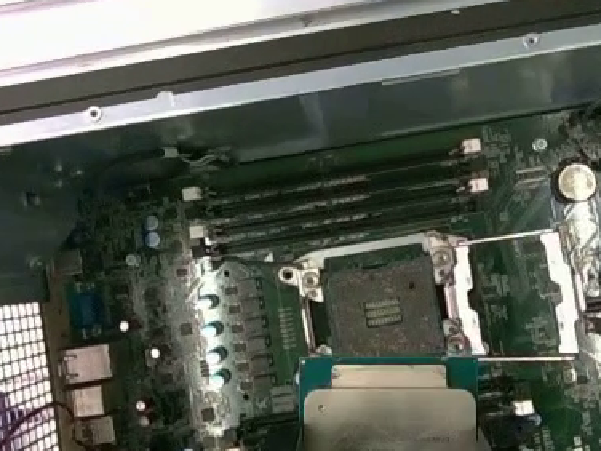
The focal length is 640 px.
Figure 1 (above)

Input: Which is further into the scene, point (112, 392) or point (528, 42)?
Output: Point (112, 392) is the farther one.
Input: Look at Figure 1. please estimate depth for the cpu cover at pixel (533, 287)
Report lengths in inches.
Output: 12.9 inches.
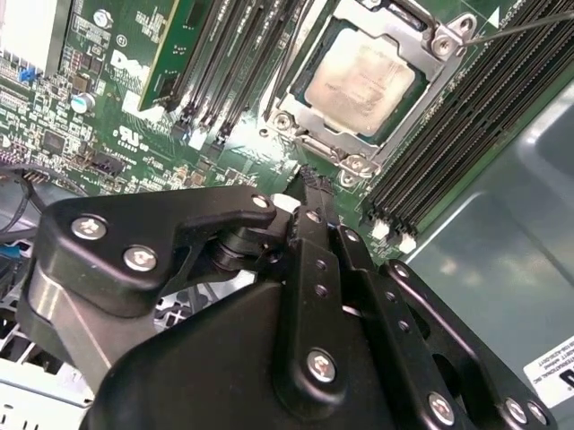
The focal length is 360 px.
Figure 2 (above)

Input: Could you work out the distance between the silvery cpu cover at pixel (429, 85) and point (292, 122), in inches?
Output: 2.7 inches or so.
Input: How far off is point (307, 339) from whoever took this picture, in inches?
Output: It's 2.6 inches away.
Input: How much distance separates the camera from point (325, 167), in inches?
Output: 8.1 inches.
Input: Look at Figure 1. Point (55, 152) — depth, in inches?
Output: Estimated at 10.6 inches.
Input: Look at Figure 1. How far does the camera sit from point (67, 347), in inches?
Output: It's roughly 12.8 inches from the lens.
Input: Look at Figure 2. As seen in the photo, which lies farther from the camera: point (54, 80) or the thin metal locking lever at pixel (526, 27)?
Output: Point (54, 80) is further away.
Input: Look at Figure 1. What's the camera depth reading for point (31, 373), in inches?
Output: The depth is 11.8 inches.
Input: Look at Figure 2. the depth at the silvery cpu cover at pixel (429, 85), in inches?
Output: Looks like 6.9 inches.
